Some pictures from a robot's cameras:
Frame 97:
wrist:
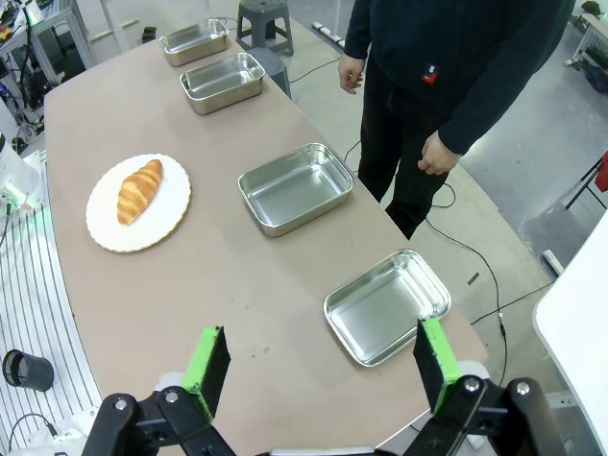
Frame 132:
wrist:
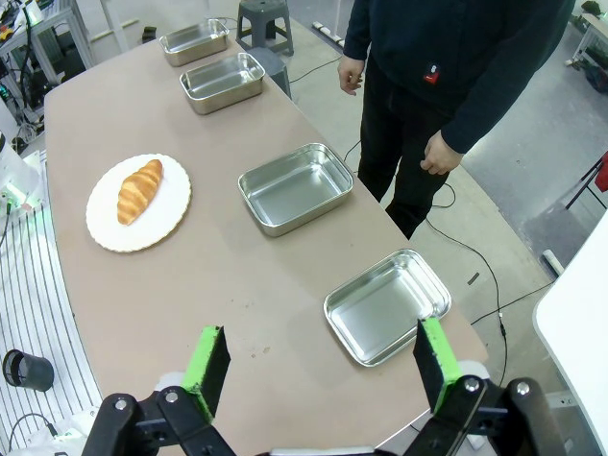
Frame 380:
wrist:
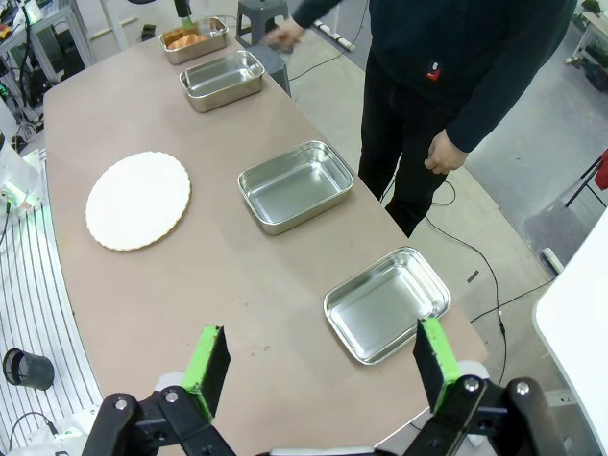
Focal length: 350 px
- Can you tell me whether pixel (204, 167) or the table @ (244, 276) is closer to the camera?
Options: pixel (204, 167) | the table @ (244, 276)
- the table @ (244, 276)
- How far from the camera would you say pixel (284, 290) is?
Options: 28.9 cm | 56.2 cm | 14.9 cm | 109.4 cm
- 56.2 cm
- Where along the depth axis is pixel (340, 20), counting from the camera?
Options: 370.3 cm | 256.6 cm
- 256.6 cm
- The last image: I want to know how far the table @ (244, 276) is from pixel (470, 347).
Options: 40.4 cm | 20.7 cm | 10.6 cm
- 40.4 cm
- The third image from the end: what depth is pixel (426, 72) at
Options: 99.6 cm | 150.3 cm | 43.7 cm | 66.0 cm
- 66.0 cm
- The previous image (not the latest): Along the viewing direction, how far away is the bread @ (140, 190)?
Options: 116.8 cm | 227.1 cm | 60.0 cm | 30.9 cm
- 60.0 cm
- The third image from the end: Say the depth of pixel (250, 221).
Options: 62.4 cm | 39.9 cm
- 62.4 cm
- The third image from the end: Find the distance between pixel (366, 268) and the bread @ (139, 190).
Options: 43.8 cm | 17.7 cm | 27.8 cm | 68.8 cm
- 43.8 cm
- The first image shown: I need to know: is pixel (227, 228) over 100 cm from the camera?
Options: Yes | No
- No
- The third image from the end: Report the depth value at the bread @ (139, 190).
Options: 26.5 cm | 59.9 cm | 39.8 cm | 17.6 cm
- 59.9 cm
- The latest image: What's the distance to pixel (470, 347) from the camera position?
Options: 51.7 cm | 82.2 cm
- 51.7 cm
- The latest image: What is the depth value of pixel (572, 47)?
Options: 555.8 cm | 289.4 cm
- 289.4 cm
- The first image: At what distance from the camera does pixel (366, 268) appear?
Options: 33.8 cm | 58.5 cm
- 58.5 cm
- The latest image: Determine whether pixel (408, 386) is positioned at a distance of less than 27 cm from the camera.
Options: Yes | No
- No
